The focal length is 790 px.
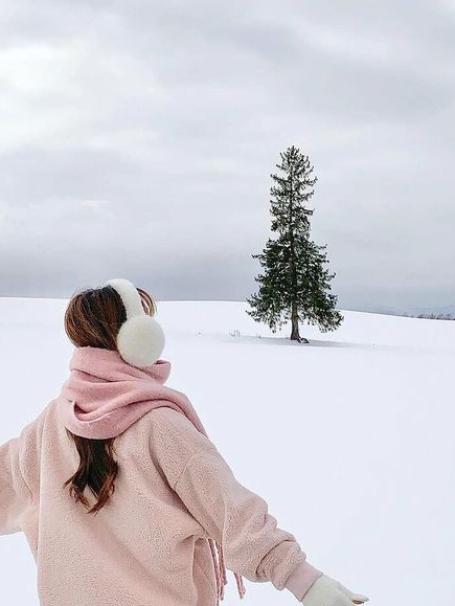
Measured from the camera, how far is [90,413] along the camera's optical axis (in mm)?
1761

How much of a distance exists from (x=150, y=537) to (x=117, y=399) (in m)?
0.31

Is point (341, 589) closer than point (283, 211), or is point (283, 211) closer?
point (341, 589)

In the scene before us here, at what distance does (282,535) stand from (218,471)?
0.19 m

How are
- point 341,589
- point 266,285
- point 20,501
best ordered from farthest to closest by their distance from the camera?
point 266,285 > point 20,501 > point 341,589

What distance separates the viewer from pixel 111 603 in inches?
69.6

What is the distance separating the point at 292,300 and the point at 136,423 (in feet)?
56.0

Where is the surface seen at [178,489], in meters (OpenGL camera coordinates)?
(-0.11, -0.41, -1.76)

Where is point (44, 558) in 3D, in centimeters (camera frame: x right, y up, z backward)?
(-43, -60, -185)

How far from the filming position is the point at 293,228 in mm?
19461

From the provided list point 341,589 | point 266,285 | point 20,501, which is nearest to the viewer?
point 341,589

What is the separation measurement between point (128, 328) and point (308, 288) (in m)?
17.2

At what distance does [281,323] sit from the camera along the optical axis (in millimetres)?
18919

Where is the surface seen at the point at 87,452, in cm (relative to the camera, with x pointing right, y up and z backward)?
(-32, -34, -177)

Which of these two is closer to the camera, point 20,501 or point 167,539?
point 167,539

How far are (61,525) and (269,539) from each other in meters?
0.49

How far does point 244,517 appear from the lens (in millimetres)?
1706

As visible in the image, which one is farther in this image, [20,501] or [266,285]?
[266,285]

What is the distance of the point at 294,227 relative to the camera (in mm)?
19431

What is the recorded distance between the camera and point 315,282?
19.0 meters

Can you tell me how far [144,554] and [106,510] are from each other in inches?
5.3

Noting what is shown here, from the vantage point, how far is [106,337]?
6.12 ft

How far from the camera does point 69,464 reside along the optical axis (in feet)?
6.04
